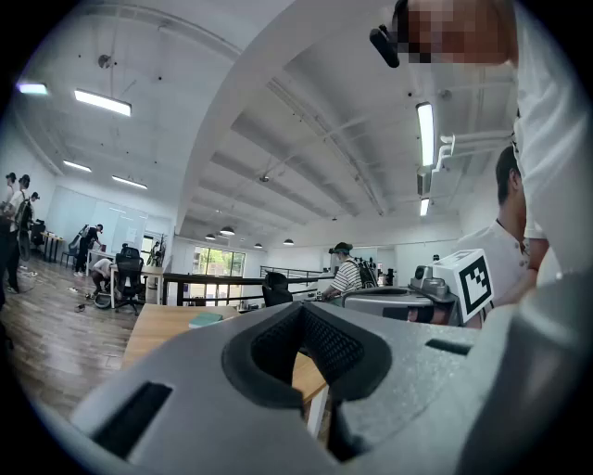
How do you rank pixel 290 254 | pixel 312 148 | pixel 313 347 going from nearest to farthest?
pixel 313 347
pixel 312 148
pixel 290 254

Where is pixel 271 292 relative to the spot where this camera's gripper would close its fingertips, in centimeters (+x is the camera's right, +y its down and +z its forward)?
(-27.7, 51.3, 120.5)

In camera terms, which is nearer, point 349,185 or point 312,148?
point 312,148

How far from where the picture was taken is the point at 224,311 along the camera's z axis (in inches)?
41.80

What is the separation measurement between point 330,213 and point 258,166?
3.903 m

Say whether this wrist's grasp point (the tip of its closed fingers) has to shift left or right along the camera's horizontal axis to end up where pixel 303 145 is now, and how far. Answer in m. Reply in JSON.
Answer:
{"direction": "right", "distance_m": 0.100}

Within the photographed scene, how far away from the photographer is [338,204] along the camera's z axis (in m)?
4.899

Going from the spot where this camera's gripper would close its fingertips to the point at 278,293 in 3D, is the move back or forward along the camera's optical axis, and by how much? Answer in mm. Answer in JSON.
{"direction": "forward", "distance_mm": 1112}

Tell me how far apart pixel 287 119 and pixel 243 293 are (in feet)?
20.245

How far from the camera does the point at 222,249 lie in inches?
227.47

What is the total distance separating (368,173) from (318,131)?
1.816 metres

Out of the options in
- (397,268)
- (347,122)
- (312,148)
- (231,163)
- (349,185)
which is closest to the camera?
(347,122)

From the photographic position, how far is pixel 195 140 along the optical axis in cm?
89.4

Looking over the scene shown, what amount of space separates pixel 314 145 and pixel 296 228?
4.639 m

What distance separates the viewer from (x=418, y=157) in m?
2.254

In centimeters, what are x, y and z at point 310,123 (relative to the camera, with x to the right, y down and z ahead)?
(20.0, -177.5, 188.0)

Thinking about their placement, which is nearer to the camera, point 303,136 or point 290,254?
point 303,136

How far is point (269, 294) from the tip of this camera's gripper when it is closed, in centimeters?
138.3

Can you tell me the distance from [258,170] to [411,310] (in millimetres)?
4221

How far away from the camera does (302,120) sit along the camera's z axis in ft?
5.940

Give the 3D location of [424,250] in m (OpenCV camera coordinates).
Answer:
(4.771, 0.551, 4.219)

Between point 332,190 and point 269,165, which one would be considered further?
point 332,190

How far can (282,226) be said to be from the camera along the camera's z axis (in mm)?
6970

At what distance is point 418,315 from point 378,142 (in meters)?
3.201

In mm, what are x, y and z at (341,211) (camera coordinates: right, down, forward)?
(1889, -1069, 5938)

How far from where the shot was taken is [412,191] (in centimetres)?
352.6

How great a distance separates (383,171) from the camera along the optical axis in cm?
302.8
